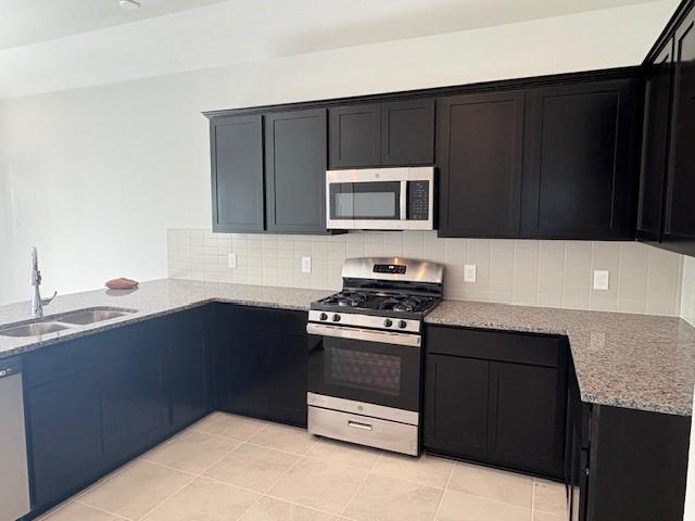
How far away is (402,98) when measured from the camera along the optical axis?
288 cm

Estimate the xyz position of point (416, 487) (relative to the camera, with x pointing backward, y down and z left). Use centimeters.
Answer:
(-253, 126, -38)

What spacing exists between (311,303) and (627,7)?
262 centimetres

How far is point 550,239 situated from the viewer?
2.64 metres

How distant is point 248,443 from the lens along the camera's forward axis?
3025 mm

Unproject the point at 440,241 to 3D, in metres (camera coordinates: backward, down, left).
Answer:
(-3.21, -0.13, -0.65)

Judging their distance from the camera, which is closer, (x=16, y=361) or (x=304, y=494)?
(x=16, y=361)

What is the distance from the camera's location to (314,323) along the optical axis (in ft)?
9.73

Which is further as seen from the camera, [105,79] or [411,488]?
[105,79]

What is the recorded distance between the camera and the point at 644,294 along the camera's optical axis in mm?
2758

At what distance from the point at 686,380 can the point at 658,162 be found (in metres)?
0.97

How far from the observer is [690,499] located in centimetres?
80

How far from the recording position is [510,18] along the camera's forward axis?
2.90 meters

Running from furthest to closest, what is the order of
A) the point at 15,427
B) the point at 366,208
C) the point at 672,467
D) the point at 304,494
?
the point at 366,208, the point at 304,494, the point at 15,427, the point at 672,467

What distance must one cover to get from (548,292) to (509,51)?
159 centimetres

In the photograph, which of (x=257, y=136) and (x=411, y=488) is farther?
(x=257, y=136)

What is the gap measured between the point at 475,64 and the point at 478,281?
146cm

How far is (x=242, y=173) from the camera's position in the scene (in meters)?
3.42

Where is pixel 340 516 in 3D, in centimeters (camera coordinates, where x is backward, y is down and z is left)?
(-229, 129, 4)

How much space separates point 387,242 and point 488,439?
1.47m

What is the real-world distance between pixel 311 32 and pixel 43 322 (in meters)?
2.63

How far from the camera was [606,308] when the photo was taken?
285 centimetres

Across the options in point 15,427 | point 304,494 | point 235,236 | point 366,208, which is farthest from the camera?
point 235,236
